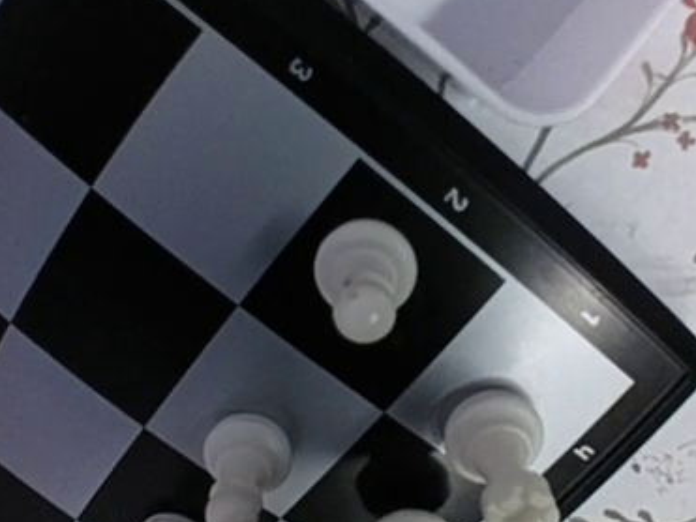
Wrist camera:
Q: Ranking the spot at (650, 421) and the spot at (685, 442) by distance from the camera, which comes out farther?
A: the spot at (685, 442)
Q: How far from the camera would you say the spot at (293, 57) is?
A: 94 millimeters
Q: How far from the camera would you say the spot at (248, 502) is?
A: 97 millimeters
Q: is the spot at (256, 196) further away than 58 millimeters from cam
A: yes
Q: From this vantage point, how far off is the spot at (331, 325)?
A: 106 millimeters
Q: what is distance of the spot at (42, 79) to the camera
A: 95 millimeters
